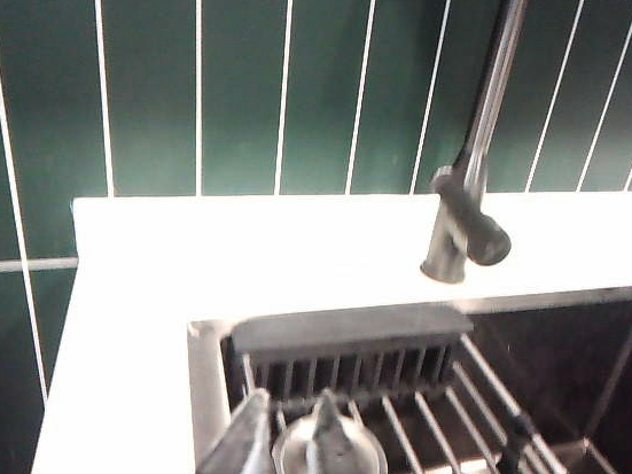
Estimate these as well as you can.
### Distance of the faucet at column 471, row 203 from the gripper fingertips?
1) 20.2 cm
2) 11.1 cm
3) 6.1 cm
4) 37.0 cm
4)

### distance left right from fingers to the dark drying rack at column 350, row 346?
Right 1.2 cm

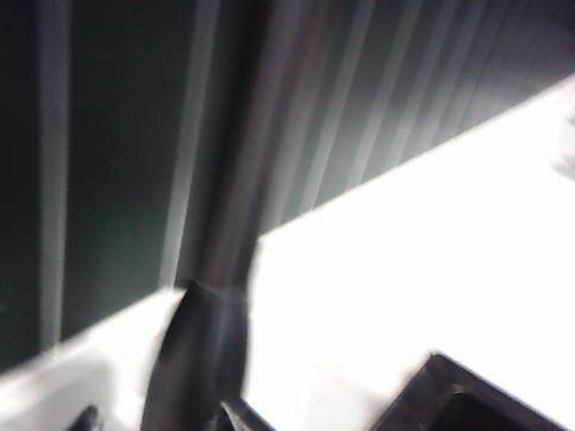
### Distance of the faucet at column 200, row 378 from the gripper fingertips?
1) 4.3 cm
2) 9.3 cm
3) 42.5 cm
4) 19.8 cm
2)

